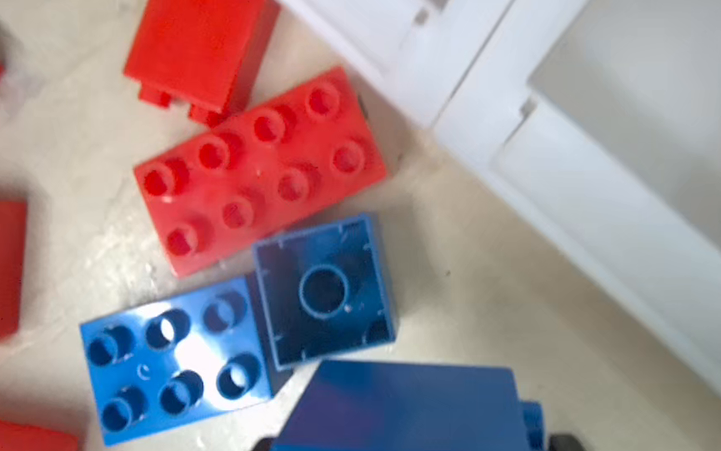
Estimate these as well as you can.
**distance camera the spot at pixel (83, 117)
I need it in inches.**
Approximately 7.2in.

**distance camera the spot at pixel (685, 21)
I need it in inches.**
Approximately 5.9in.

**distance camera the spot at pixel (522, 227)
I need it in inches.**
Approximately 6.5in.

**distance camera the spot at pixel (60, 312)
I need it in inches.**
Approximately 7.4in.

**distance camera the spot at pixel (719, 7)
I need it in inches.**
Approximately 5.8in.

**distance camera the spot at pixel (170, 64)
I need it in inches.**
Approximately 6.4in.

